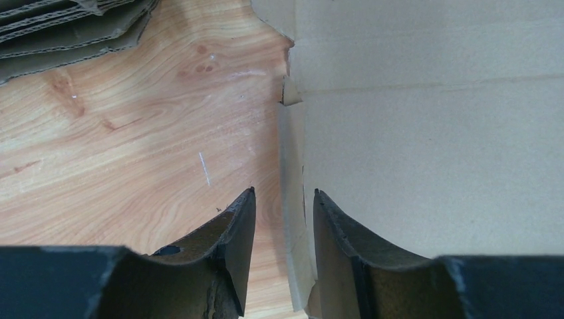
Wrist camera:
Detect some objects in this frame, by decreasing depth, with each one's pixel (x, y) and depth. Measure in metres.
- brown cardboard box: [437, 126]; 0.173 m
- brown cardboard box: [12, 68]; 0.121 m
- folded cardboard stack: [36, 36]; 0.116 m
- brown cardboard box: [92, 29]; 0.115 m
- brown cardboard box: [49, 16]; 0.105 m

